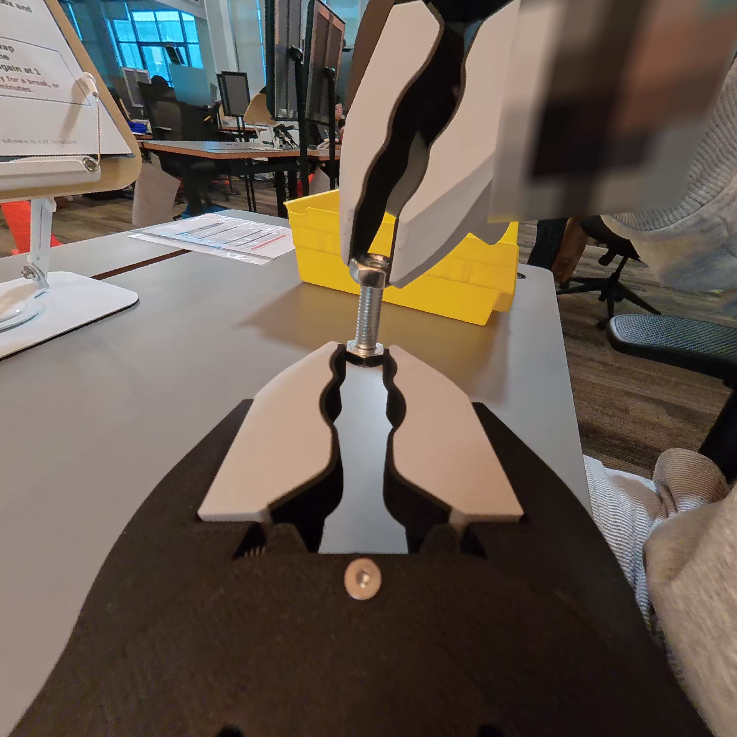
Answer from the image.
What is the direct line distance between pixel 538,318 and pixel 380,267, in inches? Number only. Answer: 15
Would pixel 380,267 be farther from the viewpoint than pixel 273,450? Answer yes or no. Answer: yes
Of the two, pixel 31,375 and pixel 438,455, which is closest to the camera? Answer: pixel 438,455
In this picture, how far from the camera is pixel 538,318, in inches? Number only. Answer: 16
Range to pixel 99,144, in inches? Number only. Answer: 11
